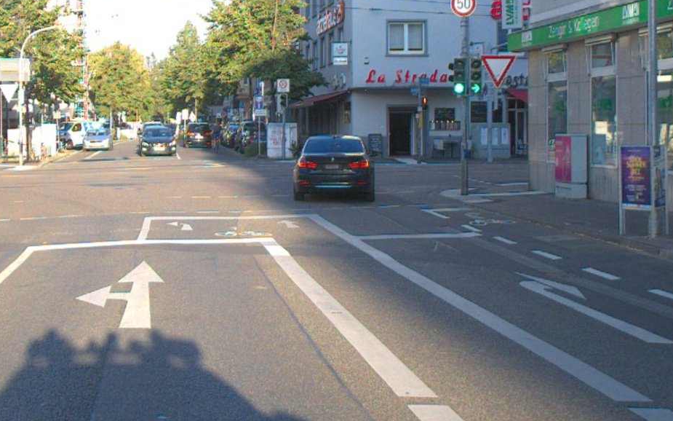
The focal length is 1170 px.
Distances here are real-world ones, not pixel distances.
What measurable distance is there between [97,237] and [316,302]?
6418 millimetres

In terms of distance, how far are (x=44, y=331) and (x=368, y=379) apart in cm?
278

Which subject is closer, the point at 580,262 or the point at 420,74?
the point at 580,262

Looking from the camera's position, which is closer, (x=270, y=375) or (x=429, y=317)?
(x=270, y=375)

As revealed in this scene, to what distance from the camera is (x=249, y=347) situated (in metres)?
8.36

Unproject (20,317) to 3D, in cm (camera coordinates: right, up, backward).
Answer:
(-261, -86, -959)

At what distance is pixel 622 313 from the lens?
10956mm

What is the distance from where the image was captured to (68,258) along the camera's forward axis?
13916 mm

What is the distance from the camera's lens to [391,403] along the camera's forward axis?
6.82 meters

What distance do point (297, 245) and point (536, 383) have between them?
8.47m

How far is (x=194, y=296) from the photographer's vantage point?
10836mm

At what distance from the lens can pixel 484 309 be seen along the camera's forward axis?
10.7 metres

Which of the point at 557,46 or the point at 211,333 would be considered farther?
the point at 557,46

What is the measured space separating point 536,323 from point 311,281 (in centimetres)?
297

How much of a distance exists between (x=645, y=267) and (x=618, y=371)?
256 inches

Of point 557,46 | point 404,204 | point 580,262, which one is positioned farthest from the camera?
point 557,46

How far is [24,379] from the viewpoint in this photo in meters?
7.18

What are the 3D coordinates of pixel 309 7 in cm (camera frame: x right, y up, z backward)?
(-171, 1229, -7447)

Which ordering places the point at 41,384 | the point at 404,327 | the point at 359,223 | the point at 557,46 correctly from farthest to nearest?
the point at 557,46 > the point at 359,223 > the point at 404,327 > the point at 41,384

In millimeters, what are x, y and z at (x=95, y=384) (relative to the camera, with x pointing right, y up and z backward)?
(-1427, -982, -6931)

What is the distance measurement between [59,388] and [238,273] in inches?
230

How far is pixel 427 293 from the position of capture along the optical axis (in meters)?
11.7

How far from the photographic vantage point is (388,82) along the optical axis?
55.5m
